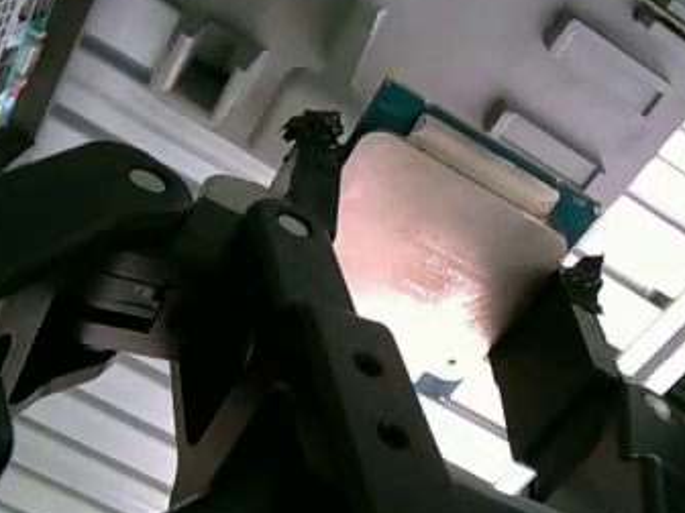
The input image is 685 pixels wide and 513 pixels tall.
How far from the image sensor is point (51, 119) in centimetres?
40.7

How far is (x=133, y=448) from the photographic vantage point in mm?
501

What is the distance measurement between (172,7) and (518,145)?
17.0 centimetres

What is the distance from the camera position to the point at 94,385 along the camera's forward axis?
0.482m

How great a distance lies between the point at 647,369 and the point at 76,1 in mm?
342

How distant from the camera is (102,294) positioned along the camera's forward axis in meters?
0.103

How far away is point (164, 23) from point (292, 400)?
0.327 metres

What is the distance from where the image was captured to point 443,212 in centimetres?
14.4

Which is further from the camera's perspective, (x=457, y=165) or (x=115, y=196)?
(x=457, y=165)

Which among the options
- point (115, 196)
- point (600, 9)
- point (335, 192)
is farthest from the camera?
point (600, 9)

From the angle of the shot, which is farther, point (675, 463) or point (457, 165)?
point (457, 165)

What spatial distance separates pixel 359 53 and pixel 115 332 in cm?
26.9

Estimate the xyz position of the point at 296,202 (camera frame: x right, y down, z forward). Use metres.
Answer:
(-0.007, -0.008, 0.127)

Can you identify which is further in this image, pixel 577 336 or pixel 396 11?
pixel 396 11

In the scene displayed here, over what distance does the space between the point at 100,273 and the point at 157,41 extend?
306 mm

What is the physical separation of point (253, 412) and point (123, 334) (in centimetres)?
2.6

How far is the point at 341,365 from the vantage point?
0.083 m

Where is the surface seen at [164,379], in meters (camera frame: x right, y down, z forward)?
(-0.104, 0.072, 0.475)

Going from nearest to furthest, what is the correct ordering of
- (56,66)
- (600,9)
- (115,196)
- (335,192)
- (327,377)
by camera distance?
(327,377)
(115,196)
(335,192)
(600,9)
(56,66)

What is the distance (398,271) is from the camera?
149mm

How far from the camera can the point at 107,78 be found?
0.393m

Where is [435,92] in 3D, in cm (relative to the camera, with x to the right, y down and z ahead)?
(4.3, -7.5, 37.3)

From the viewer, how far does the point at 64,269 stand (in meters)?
0.092
